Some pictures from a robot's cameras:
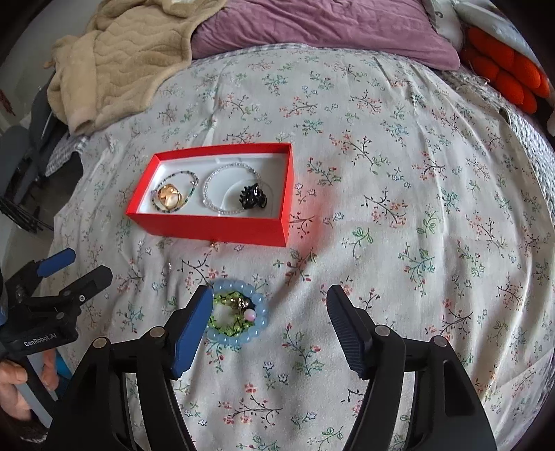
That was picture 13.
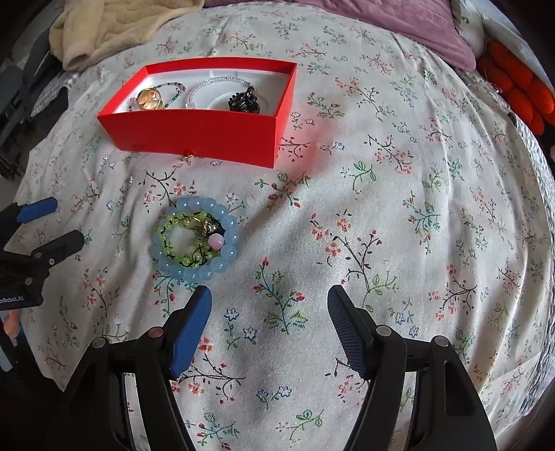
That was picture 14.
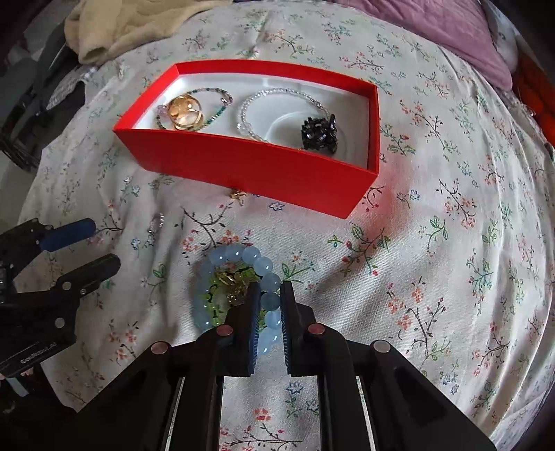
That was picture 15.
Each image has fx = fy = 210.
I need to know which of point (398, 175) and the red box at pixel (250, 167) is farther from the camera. point (398, 175)
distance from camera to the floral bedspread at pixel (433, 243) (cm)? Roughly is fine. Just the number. 13
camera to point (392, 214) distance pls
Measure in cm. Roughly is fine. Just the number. 14
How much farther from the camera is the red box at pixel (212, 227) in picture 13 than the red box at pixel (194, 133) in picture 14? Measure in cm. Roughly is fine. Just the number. 5
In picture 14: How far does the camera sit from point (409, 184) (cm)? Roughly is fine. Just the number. 16
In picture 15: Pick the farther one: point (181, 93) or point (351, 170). point (181, 93)
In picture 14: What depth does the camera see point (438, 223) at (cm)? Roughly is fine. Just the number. 15
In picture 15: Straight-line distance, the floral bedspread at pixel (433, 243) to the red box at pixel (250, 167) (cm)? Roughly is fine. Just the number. 14
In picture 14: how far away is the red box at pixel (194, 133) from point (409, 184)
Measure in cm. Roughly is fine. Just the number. 19
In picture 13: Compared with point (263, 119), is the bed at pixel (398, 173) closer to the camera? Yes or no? Yes.
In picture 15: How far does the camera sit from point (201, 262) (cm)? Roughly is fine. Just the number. 14
